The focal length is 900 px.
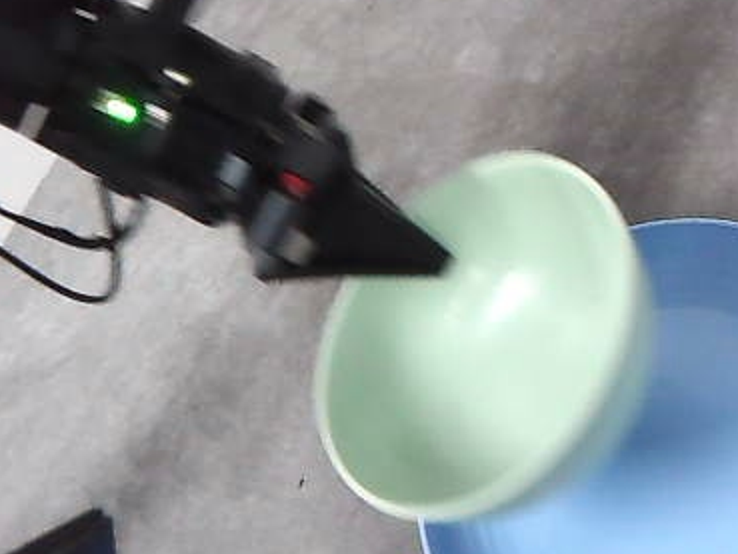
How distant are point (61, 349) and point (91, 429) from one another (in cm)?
9.9

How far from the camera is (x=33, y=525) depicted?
594 millimetres

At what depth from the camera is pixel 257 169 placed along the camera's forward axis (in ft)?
1.08

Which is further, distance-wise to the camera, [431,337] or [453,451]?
[431,337]

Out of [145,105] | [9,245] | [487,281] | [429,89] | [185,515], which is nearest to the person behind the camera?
[145,105]

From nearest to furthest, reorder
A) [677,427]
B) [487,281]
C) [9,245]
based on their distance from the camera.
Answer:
[677,427], [487,281], [9,245]

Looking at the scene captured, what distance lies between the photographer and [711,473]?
33.6 cm

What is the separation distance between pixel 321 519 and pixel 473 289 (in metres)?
0.15

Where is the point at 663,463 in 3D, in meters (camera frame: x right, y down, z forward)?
(0.117, 0.074, 0.350)

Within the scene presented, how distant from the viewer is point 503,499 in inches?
11.85

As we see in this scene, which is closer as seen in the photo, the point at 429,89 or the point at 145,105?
the point at 145,105

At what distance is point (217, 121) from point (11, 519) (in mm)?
402

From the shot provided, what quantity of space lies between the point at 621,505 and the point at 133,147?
0.750ft

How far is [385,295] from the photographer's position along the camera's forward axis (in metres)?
0.38

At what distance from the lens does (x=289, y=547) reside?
17.81 inches

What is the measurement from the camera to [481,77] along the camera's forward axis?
556 millimetres

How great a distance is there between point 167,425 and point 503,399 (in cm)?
27.1

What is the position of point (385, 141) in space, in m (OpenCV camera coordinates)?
(0.011, -0.087, 0.581)

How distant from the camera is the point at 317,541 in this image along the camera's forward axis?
17.44 inches

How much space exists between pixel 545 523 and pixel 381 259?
12.9 centimetres

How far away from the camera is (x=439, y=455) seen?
0.36m

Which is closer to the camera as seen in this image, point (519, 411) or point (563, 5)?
point (519, 411)

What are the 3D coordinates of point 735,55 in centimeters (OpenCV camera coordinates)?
(18.1, -11.0, 44.1)
